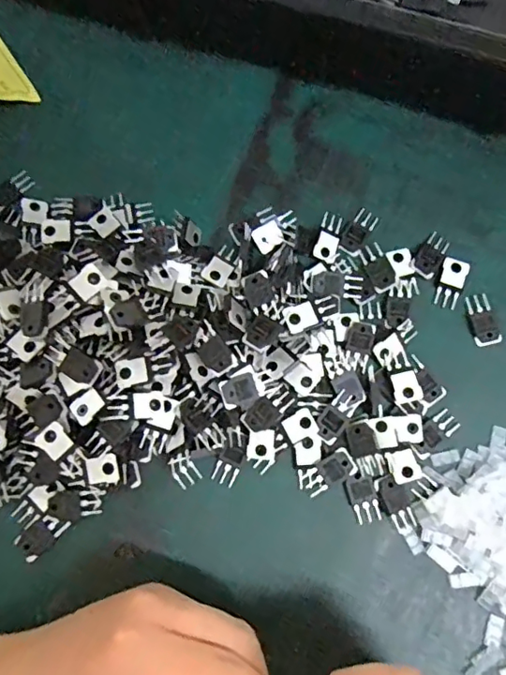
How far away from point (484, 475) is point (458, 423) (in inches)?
1.26

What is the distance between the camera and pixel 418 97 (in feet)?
1.178

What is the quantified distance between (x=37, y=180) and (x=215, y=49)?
0.502 feet

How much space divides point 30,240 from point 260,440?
184 mm

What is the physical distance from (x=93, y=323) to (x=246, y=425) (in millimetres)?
101

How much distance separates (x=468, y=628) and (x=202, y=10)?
1.386ft

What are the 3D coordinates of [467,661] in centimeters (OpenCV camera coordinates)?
(11.4, 17.2, 28.4)

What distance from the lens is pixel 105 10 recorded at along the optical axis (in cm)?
38.0

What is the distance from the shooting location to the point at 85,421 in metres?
0.286

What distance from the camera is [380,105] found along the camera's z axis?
0.362 m

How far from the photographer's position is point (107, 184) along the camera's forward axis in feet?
1.151

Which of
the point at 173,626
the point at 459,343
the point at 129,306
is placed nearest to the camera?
the point at 173,626

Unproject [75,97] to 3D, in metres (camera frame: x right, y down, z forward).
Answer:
(-0.122, -0.164, 0.366)

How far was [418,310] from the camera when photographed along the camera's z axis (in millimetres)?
326

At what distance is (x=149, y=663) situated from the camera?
21.5 cm

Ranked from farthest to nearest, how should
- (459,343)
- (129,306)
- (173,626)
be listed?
(459,343) > (129,306) > (173,626)

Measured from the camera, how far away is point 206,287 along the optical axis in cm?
31.9

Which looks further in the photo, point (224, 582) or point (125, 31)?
point (125, 31)

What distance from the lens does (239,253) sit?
32.4 centimetres

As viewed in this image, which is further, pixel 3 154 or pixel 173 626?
pixel 3 154

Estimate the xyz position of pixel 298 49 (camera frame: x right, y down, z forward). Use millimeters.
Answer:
(31, -197, 365)

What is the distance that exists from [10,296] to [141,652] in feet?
0.628
